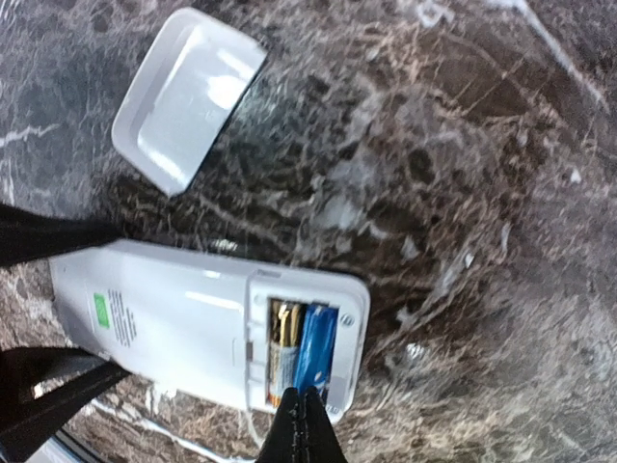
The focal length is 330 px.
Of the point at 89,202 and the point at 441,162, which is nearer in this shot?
the point at 441,162

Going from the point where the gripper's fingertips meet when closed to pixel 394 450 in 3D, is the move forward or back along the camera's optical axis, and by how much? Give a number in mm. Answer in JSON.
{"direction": "forward", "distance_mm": 22}

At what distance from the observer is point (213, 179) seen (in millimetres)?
109

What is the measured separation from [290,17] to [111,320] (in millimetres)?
128

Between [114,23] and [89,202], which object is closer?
[114,23]

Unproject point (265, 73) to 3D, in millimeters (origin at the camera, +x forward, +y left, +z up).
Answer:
(96, 11, 50)

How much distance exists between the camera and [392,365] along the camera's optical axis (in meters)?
0.107

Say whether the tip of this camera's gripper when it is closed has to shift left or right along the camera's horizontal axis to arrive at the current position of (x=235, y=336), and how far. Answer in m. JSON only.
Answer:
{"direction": "left", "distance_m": 0.021}

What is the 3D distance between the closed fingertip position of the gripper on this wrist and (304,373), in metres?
0.009

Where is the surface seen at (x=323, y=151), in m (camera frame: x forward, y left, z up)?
(0.097, -0.007, 0.024)

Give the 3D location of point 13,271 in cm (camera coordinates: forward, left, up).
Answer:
(16.4, 19.4, -2.6)

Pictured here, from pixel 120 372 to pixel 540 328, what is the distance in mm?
166

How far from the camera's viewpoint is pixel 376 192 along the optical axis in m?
0.096

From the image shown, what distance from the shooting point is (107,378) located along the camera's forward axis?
0.115 meters

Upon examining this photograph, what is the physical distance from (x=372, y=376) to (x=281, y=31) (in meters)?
0.121

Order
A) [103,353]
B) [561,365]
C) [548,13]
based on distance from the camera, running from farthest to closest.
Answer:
1. [103,353]
2. [561,365]
3. [548,13]

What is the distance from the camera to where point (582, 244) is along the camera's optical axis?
0.080m

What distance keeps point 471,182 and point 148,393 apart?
0.172m

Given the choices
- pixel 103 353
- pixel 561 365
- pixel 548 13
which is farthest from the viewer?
pixel 103 353

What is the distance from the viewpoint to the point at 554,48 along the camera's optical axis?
0.070 meters

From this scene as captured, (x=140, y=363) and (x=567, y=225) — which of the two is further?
(x=140, y=363)

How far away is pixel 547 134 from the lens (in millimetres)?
77

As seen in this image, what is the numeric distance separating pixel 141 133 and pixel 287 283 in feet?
0.252

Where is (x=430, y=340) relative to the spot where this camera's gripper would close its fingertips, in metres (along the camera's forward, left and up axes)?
(0.008, -0.044, 0.015)

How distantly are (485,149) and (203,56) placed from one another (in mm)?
94

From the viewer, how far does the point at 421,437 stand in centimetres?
11.1

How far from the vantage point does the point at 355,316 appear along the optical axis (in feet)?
0.300
